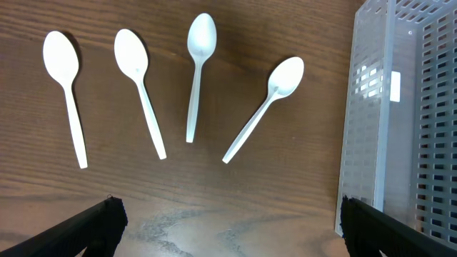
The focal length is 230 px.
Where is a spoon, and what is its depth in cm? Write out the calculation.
Pixel: (284, 79)
Endpoints: (223, 160), (300, 58)
Apparent size = sqrt((300 - 223)^2 + (160 - 58)^2) = 128 px
Real size ≈ 16.9 cm
Distance from the camera = focal length * real size / apparent size = 230 * 16.9 / 128 = 30.4 cm
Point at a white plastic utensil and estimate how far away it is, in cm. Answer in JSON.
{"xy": [59, 53], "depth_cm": 28.3}
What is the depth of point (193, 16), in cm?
31.8
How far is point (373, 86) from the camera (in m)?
0.261
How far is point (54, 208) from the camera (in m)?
0.268
